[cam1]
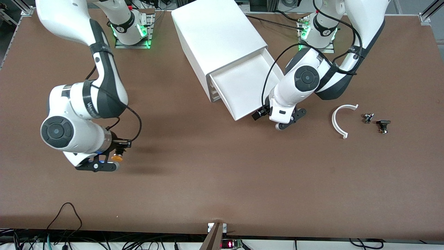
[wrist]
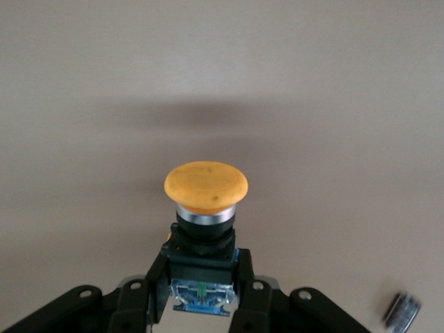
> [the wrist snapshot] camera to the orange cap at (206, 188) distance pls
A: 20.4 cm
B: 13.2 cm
B
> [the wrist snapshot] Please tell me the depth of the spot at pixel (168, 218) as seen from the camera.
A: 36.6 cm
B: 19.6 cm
A
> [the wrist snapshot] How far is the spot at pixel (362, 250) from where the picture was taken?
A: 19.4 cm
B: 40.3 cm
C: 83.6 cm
B
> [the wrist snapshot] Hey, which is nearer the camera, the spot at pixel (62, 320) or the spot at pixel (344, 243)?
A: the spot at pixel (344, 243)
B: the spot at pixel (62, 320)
B
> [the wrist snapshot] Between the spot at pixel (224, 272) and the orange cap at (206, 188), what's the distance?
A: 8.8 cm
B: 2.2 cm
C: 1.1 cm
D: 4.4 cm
D
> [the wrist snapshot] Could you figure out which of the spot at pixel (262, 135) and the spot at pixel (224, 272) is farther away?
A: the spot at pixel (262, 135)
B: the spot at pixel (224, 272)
A
